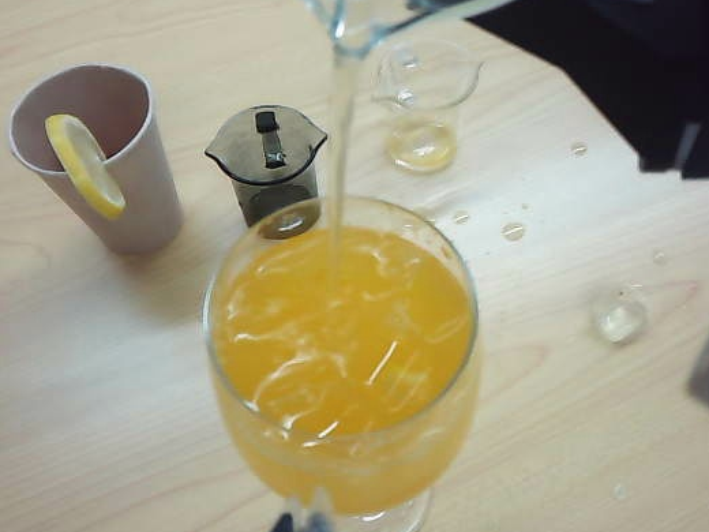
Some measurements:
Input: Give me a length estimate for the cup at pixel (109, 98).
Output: I'd guess 104 mm.
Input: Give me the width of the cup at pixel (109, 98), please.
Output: That'd be about 63 mm.
